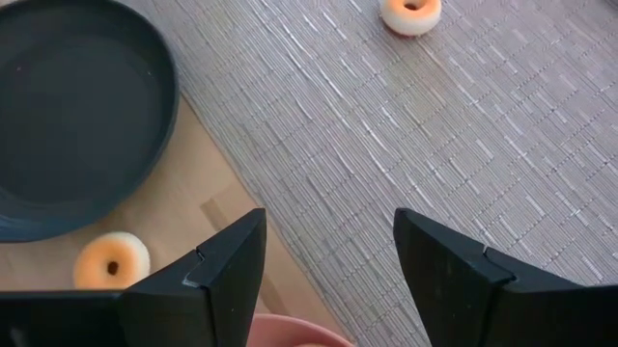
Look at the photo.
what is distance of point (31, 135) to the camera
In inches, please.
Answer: The camera is 9.4 in from point (31, 135).
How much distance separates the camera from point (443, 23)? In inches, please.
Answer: It's about 10.6 in away.
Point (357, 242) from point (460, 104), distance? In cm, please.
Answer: It's about 13.9 cm.
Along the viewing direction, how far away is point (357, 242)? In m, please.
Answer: Around 0.224 m.
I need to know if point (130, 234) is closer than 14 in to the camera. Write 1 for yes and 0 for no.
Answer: 1
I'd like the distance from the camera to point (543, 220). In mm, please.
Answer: Point (543, 220) sits about 229 mm away.
